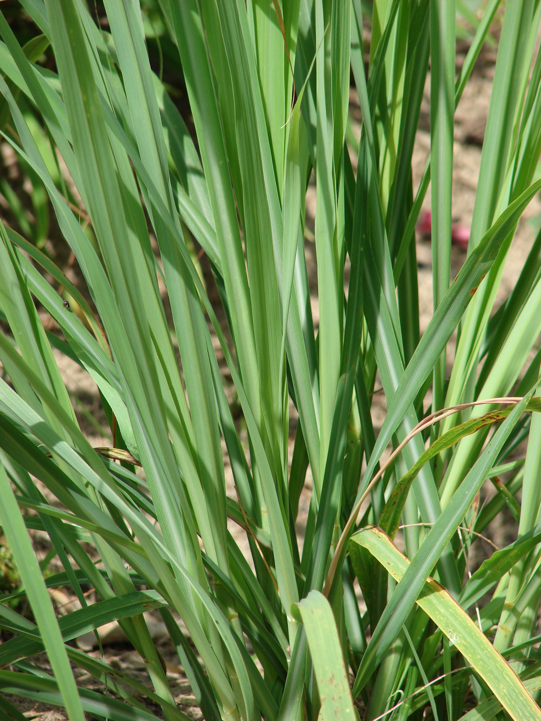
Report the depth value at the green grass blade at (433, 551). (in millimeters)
It's about 460 millimeters away.

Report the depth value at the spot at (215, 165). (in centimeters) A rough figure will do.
I'd estimate 48 centimeters.

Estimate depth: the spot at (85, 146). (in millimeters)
I'd say 402 millimeters.

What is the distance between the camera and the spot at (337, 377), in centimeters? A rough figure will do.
Maybe 52 centimeters.

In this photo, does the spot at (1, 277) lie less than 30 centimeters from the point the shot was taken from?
no

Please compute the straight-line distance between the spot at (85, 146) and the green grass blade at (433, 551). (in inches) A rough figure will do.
Roughly 14 inches.

